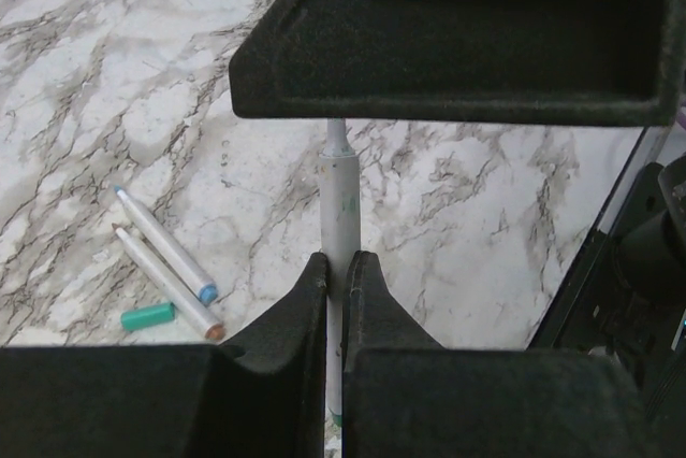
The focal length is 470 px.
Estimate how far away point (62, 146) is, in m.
0.349
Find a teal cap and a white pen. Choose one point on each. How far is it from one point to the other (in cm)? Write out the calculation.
Teal cap: pixel (139, 318), depth ≈ 29.6 cm
White pen: pixel (179, 259), depth ≈ 31.4 cm
Gap across the image ≈ 4.1 cm
Depth gap = 31.4 - 29.6 = 1.8 cm
Total distance = √(gap across the image² + depth gap²) = √(4.1² + 1.8²) = 4.5 cm
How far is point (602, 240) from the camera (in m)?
0.368
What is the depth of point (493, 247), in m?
0.356
